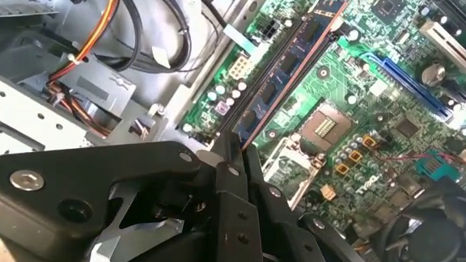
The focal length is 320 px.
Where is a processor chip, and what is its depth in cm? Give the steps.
Position in the image: (324, 129)
Opposite edges: (313, 144), (338, 111)
Apparent size = √((338 - 313)² + (144 - 111)²) = 41 px
Real size ≈ 3.9 cm
Depth = focal length · real size / apparent size = 320 · 3.9 / 41 = 30.4 cm
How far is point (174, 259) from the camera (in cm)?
7.6
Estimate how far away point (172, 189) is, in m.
0.105
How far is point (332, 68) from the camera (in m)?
0.289
